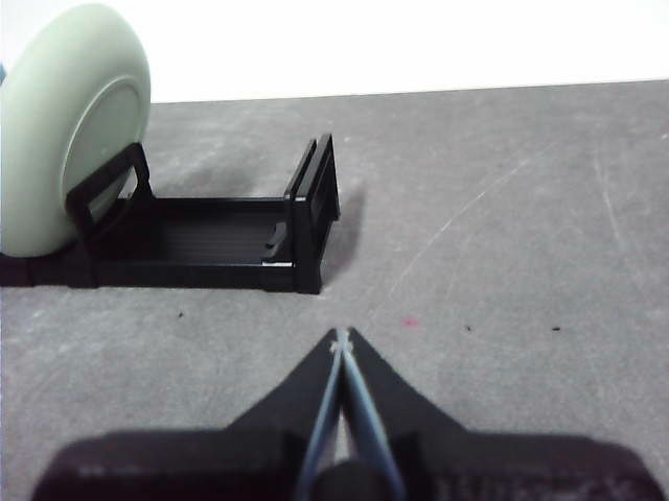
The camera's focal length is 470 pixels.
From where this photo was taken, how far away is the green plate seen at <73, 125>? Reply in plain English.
About 30.2 centimetres from the camera.
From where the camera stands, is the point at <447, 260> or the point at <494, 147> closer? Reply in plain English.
The point at <447, 260> is closer.
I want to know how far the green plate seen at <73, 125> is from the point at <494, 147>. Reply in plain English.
It's about 41.6 centimetres.
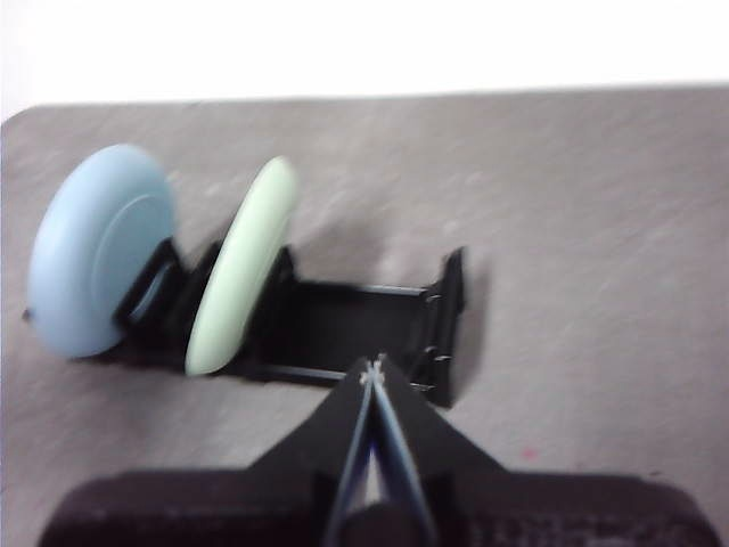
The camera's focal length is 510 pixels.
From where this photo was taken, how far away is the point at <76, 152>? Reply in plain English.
About 82.0 centimetres from the camera.
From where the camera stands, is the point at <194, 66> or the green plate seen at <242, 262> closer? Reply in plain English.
The green plate seen at <242, 262> is closer.
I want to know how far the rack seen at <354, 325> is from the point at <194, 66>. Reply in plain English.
It's about 57.4 centimetres.
